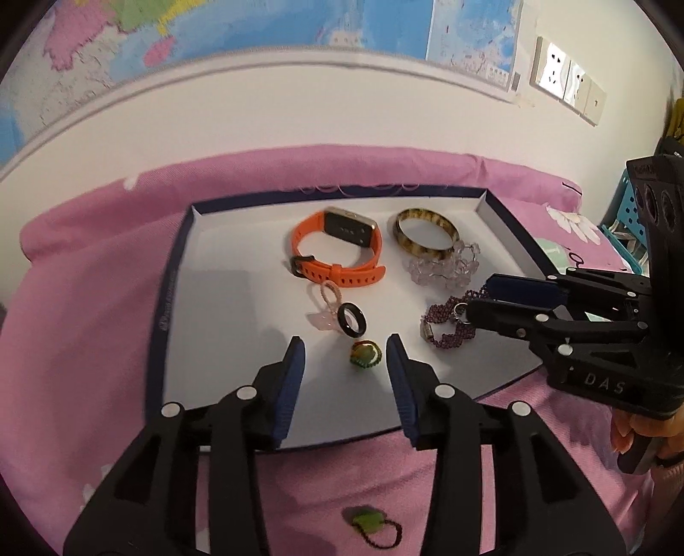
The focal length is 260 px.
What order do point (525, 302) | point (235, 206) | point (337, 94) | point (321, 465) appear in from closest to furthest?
point (321, 465) → point (525, 302) → point (235, 206) → point (337, 94)

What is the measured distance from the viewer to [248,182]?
245 millimetres

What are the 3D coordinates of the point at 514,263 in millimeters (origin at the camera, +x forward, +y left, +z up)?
(218, -165, 12)

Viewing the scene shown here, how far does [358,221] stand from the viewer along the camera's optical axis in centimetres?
19.2

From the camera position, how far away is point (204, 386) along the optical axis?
0.400 ft

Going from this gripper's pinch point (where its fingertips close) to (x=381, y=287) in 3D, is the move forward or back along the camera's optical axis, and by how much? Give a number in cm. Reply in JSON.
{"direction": "forward", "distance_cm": 5.2}

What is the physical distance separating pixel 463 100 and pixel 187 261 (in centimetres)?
33.9

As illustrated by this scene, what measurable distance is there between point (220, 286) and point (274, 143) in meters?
0.167

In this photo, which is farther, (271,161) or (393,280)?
(271,161)

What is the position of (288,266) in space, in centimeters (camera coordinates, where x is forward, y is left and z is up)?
(18.7, 4.0, 0.7)

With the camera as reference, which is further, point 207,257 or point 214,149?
point 214,149

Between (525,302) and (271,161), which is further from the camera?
(271,161)

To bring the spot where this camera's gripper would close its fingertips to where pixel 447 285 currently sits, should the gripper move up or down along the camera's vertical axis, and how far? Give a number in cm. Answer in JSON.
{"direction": "up", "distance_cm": 2.7}

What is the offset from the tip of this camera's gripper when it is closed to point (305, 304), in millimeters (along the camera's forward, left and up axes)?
(37, 25, 17)

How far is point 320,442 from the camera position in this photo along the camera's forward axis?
113 mm

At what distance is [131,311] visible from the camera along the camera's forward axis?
0.482 feet

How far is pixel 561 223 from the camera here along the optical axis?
0.296 meters

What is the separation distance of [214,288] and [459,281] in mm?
179

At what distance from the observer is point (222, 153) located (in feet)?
0.774

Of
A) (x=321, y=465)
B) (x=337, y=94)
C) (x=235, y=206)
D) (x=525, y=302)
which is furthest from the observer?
(x=337, y=94)

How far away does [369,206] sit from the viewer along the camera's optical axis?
0.230 m

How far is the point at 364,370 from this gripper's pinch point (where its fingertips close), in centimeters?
2.5

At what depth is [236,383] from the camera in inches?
5.02

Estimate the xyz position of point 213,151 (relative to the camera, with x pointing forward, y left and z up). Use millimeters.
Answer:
(232, 140, 132)

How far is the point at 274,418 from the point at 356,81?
0.284 metres

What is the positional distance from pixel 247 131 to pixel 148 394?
247 millimetres

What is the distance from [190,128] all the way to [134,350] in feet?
0.711
